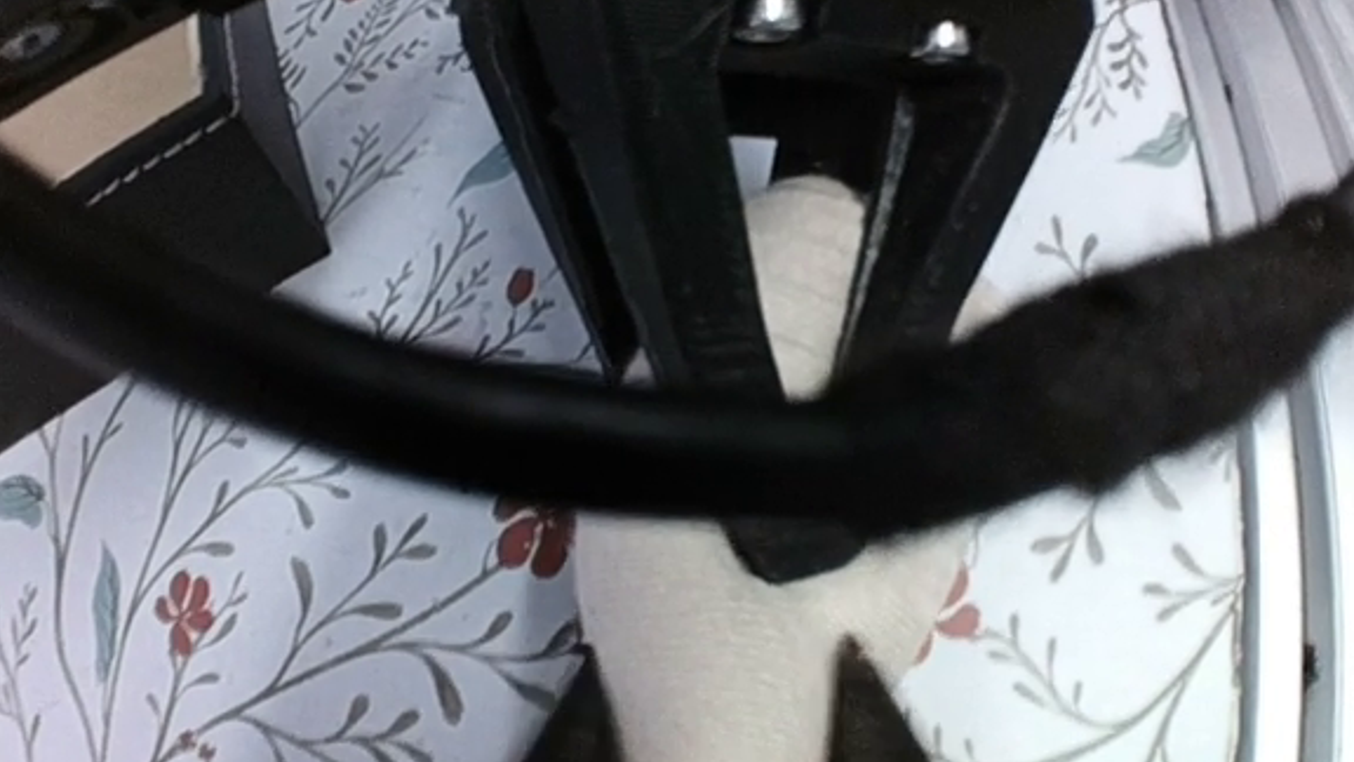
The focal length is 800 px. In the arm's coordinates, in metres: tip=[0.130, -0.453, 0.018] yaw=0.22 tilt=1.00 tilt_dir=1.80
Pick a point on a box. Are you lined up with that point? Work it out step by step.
Box: pixel (172, 139)
Where the gripper would land if it went straight down: (729, 692)
Offset right in the image ≈ -0.097 m
Offset up in the image ≈ 0.079 m
Image right, in the arm's axes = (cos(yaw), sin(yaw)) = (cos(0.22), sin(0.22)) = (0.976, 0.218)
Image up, in the arm's axes = (-sin(yaw), cos(yaw)) = (-0.218, 0.976)
Move = offset right · image right + offset up · image up = -0.097 · (0.976, 0.218) + 0.079 · (-0.218, 0.976) = (-0.112, 0.056) m
Goal = tip + move = (0.130, -0.453) + (-0.112, 0.056) = (0.018, -0.397) m
Length of the move = √((-0.112)² + 0.056²) = 0.125 m
Lined up (within 0.02 m)? 0.125 ≥ 0.02, so no
